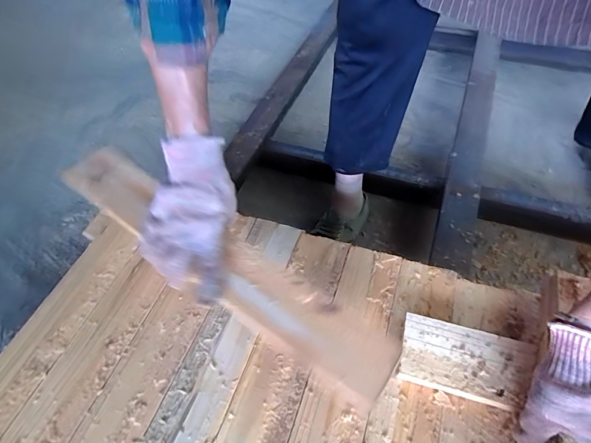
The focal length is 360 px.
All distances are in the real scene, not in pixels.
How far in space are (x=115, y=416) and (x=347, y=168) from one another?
483 mm

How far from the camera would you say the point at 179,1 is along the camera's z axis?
0.32m

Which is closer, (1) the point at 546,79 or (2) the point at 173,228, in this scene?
(2) the point at 173,228

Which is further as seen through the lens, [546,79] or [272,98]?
[546,79]

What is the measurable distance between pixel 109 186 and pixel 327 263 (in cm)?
31.4

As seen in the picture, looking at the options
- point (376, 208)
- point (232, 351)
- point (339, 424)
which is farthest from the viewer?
point (376, 208)

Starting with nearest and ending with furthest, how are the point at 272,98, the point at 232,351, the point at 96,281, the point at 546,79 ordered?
the point at 232,351
the point at 96,281
the point at 272,98
the point at 546,79

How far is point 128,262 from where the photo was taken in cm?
51.8

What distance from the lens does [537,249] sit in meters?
0.69

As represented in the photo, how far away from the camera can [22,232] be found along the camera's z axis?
0.83 m

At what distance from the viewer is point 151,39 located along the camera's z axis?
0.34 meters

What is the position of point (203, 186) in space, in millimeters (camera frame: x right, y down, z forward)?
(-97, -38, 385)

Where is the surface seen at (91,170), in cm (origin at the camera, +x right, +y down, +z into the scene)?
(-29.2, -7.4, 52.7)

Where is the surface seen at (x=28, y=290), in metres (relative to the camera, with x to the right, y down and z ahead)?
(-0.532, 0.138, 0.736)

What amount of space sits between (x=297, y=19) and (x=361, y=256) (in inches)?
53.84

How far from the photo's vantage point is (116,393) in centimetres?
41.5

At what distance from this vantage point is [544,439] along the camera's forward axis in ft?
1.04

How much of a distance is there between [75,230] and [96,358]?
0.49 metres

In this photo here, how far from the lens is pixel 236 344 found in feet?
1.43

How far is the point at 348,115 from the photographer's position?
0.54m

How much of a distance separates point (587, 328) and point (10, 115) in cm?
160.8

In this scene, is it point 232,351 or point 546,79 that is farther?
point 546,79

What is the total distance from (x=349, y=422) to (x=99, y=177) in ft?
1.46
